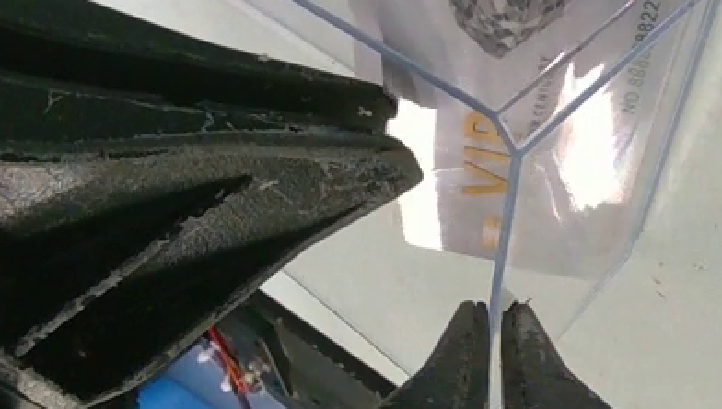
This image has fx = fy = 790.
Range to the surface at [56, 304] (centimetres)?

14.8 centimetres

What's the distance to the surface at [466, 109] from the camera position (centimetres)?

15.1 centimetres

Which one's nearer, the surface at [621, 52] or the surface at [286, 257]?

the surface at [621, 52]

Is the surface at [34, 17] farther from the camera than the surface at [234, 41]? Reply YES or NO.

NO

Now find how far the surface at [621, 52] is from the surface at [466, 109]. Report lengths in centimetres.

3.1 centimetres

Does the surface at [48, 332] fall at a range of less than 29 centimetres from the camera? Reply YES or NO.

YES

